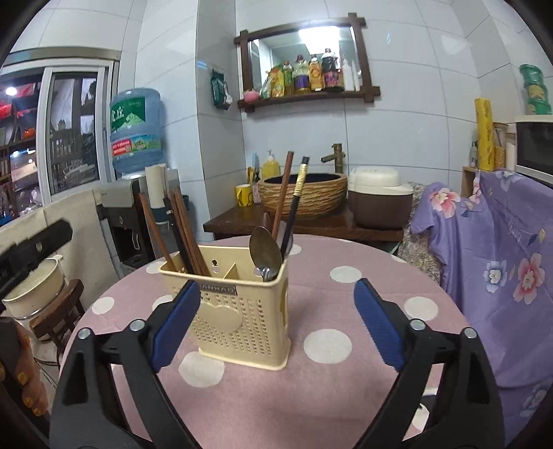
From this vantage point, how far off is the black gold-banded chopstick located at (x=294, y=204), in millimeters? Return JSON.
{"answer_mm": 211}

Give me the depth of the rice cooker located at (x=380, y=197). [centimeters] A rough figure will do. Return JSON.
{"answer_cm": 59}

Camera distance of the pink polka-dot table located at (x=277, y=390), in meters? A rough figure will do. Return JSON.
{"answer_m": 0.20}

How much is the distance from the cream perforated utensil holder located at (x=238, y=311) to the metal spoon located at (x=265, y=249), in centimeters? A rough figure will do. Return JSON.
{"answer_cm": 7}

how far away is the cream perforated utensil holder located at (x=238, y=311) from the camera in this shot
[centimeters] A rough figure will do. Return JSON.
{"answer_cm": 20}

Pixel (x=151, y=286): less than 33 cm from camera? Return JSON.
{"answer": false}

